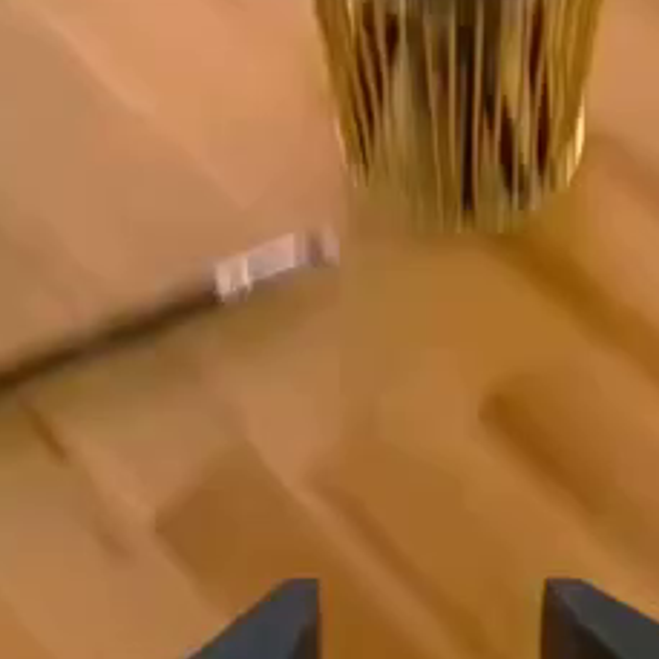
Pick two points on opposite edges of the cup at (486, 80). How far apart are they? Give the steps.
Actual size ~ 7.1 cm
Edges: (329, 80), (585, 80)
Size in pixels = 585 - 329 = 256 px
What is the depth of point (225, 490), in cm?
27.4
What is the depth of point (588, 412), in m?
0.269
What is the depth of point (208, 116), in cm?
30.9
